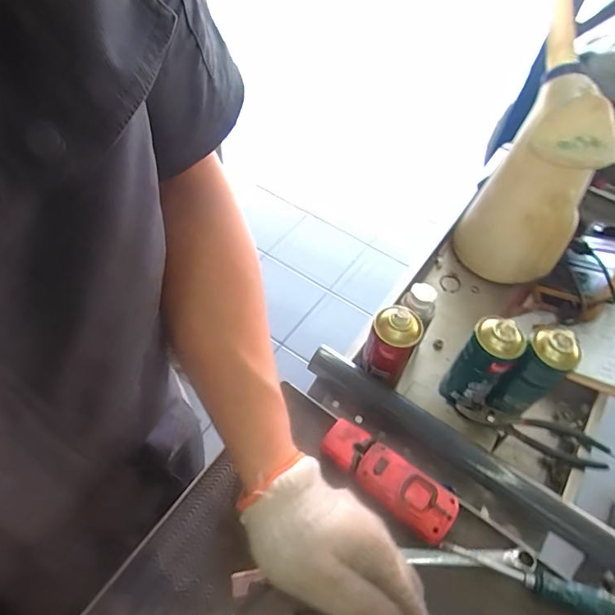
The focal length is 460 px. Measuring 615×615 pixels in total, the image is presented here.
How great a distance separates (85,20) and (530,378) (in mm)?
612

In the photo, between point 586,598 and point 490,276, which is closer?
point 586,598

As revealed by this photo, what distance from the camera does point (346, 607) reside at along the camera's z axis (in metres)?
0.284

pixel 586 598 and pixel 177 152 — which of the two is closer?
pixel 177 152

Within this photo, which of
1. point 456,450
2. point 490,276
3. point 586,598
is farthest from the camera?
point 490,276

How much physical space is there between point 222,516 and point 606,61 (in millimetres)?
1470

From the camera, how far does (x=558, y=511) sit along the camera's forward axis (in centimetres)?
55.2

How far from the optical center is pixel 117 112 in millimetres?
182

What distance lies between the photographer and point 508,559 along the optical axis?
49.1cm

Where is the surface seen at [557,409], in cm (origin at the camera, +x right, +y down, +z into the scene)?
(38.5, 15.7, 71.4)

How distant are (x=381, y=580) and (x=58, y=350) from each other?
0.800 ft

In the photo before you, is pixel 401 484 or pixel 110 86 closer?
pixel 110 86

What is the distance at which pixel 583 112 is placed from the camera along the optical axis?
0.671 metres

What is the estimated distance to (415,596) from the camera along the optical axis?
1.006ft

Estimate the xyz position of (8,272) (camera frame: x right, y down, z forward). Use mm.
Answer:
(-121, -14, 186)

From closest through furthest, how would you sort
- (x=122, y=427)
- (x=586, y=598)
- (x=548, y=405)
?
(x=122, y=427) < (x=586, y=598) < (x=548, y=405)

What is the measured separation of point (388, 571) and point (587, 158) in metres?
0.617

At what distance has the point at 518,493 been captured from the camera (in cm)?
57.1

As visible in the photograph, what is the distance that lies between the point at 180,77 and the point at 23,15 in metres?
0.126

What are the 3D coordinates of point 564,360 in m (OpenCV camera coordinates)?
(0.318, 0.066, 0.576)

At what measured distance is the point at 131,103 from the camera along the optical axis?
0.184 meters

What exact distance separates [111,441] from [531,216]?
69.7 cm

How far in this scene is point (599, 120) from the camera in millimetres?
677
